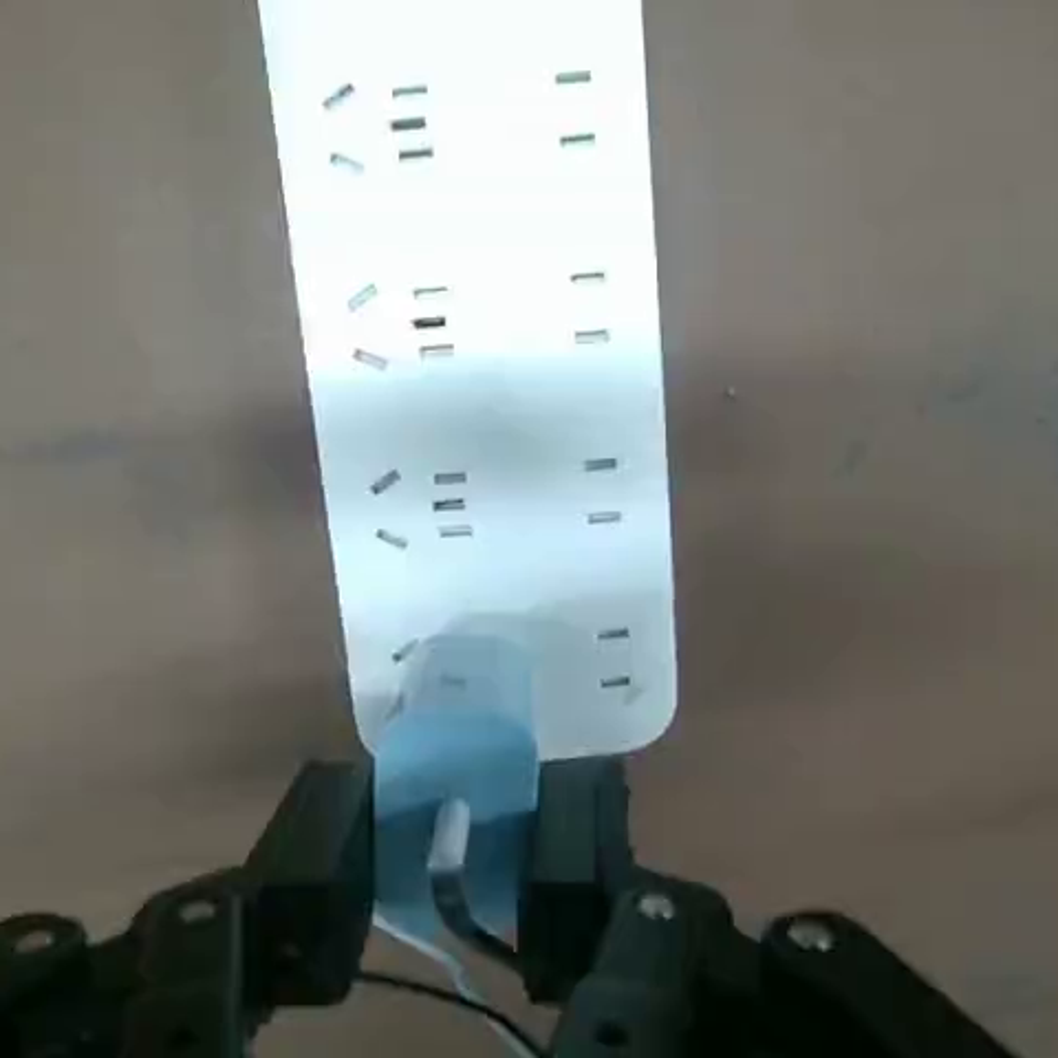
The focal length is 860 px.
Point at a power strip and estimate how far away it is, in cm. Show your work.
Location: (483, 331)
Opposite edges: (310, 385), (662, 364)
Apparent span = sqrt((662 - 310)**2 + (385 - 364)**2) = 353 px
Actual span ~ 7.9 cm
Depth = focal length * actual span / apparent span = 860 * 7.9 / 353 = 19.2 cm
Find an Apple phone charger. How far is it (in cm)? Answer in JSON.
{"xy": [457, 728], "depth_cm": 13.2}
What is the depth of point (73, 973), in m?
0.092
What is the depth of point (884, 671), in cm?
23.7
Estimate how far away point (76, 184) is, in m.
0.200
